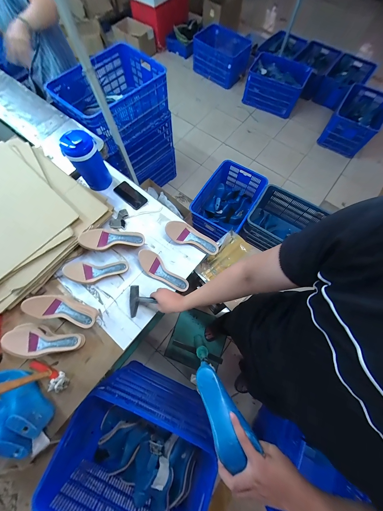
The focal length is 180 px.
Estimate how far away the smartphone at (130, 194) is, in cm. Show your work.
Edges: (118, 185), (143, 206)
Real size across the view ≈ 15.8 cm
Size in the image = sqrt((143 - 118)^2 + (206 - 185)^2) = 33 px
Distance from the camera = focal length * real size / size in the image = 180 * 15.8 / 33 = 86.2 cm
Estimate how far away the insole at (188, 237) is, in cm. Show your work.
Edges: (166, 225), (218, 251)
Real size across the view ≈ 25.4 cm
Size in the image = sqrt((218 - 166)^2 + (251 - 225)^2) = 58 px
Distance from the camera = focal length * real size / size in the image = 180 * 25.4 / 58 = 78.8 cm
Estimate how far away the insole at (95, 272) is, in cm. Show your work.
Edges: (61, 271), (126, 271)
Real size across the view ≈ 26.1 cm
Size in the image = 126 - 61 = 65 px
Distance from the camera = focal length * real size / size in the image = 180 * 26.1 / 65 = 72.3 cm
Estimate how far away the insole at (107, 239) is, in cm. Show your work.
Edges: (77, 239), (144, 239)
Real size across the view ≈ 26.7 cm
Size in the image = 144 - 77 = 67 px
Distance from the camera = focal length * real size / size in the image = 180 * 26.7 / 67 = 71.7 cm
